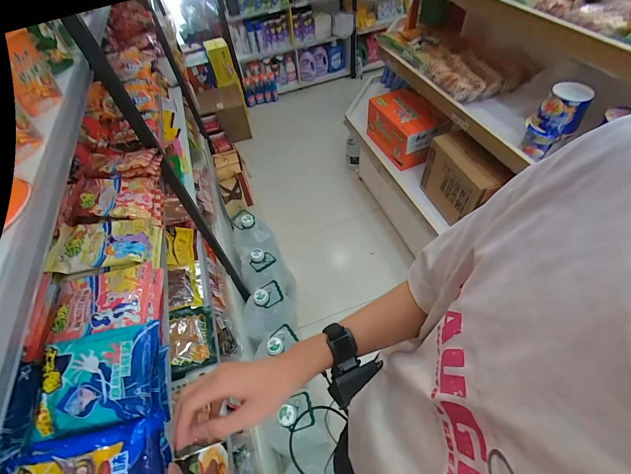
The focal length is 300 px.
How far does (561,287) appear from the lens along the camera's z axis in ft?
0.619

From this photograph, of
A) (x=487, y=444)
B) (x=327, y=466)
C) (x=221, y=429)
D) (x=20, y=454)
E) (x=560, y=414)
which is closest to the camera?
(x=560, y=414)

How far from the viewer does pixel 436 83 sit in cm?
120.3

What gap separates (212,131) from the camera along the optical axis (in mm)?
2462

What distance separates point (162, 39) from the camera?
5.777ft

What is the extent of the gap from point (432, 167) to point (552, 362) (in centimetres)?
126.0

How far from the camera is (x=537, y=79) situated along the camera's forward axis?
110.8 cm

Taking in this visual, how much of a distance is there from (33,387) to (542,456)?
2.025 ft

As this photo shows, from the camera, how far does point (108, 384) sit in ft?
1.363

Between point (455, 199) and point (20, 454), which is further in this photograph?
point (455, 199)

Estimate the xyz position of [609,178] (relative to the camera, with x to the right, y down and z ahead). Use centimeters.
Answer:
(19.3, -3.9, 19.7)

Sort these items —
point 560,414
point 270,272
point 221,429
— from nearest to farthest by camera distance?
point 560,414 → point 221,429 → point 270,272

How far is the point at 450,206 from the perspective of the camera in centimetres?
128.1

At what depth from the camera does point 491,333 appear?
226 mm

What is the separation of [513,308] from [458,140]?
3.930ft

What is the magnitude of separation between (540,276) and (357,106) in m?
1.921

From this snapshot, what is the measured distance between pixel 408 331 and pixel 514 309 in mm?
226

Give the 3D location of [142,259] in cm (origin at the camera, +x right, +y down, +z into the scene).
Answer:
(-32.7, 4.2, 56.5)

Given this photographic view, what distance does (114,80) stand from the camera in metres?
0.716

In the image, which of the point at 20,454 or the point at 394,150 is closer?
the point at 20,454

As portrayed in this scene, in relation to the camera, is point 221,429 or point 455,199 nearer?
point 221,429

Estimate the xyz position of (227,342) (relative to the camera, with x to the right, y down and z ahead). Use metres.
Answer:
(-0.317, 0.380, 1.080)

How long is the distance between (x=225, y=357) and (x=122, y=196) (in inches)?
25.15
